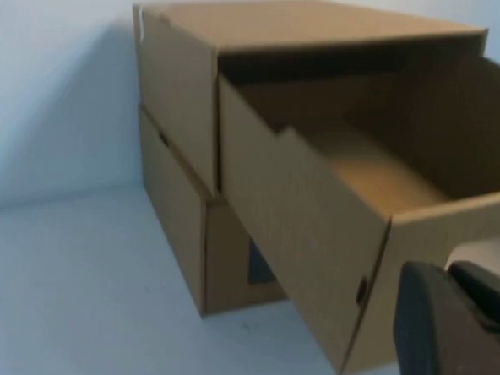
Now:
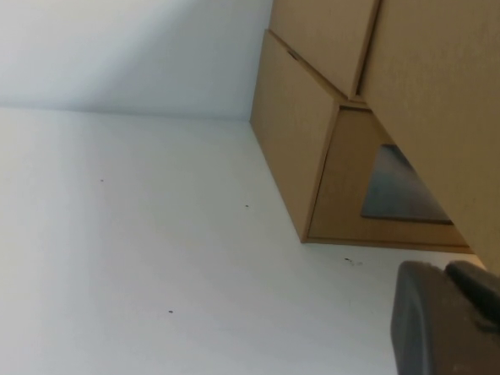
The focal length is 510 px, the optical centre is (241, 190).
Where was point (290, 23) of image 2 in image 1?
[156, 105]
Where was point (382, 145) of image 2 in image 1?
hidden
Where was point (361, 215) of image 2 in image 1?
[250, 282]
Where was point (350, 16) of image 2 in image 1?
[199, 121]
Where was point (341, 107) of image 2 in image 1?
[208, 205]
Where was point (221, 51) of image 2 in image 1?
[100, 132]
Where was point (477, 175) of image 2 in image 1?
[308, 291]
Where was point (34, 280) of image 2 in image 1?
out of view
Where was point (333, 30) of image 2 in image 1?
[189, 128]
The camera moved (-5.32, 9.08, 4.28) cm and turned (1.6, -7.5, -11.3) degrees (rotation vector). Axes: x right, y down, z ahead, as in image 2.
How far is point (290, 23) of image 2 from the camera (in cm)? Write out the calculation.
Same point in image 1: (156, 105)
Lens distortion: small
With the camera's turn undone = (156, 105) rotated by (-1.6, 7.5, 11.3) degrees = (240, 112)
Shift in y = 112 - 23 = 89 px
Pixels from centre = 112 - 190 = -78 px
Depth = (focal length · move down - pixels from centre · move ahead) / shift = (510 · 9.08 - (-78) · 4.28) / 89 = (4630.8 - (-333.84)) / 89 = 4964.64 / 89 = 55.8 cm
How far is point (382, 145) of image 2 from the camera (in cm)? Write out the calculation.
Same point in image 1: hidden, so can't triangulate
Depth by eye ≈ 44.3 cm
